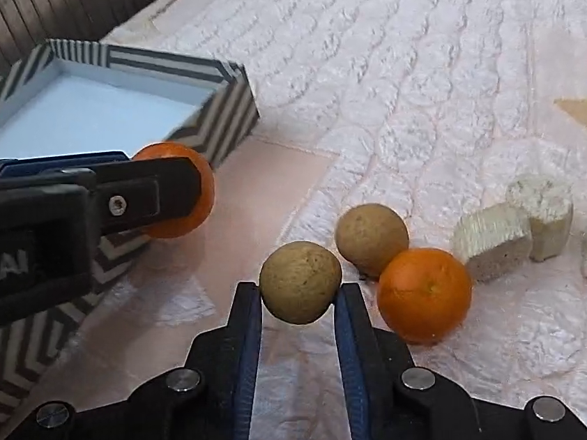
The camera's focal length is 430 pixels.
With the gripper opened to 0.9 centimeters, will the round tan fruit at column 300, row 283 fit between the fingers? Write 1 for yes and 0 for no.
0

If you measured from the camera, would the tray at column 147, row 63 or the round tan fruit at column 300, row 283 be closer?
The round tan fruit

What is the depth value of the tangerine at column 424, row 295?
Around 13 centimeters

